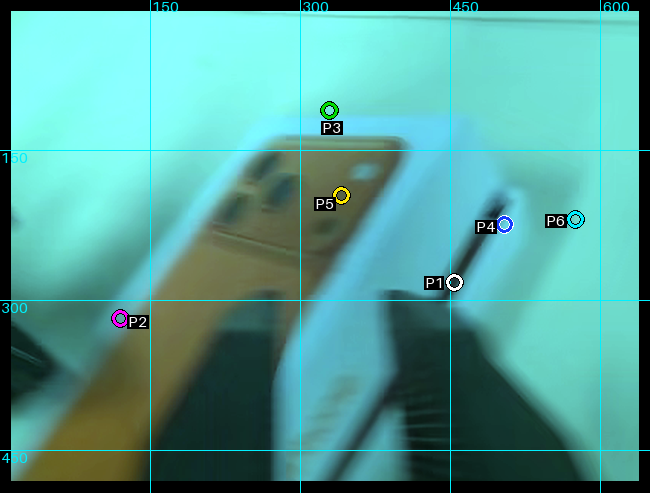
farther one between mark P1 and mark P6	mark P6
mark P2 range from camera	185 millimeters
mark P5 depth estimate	157 millimeters
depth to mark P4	171 millimeters
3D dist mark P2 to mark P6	141 millimeters
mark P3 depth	258 millimeters
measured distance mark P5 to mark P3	111 millimeters
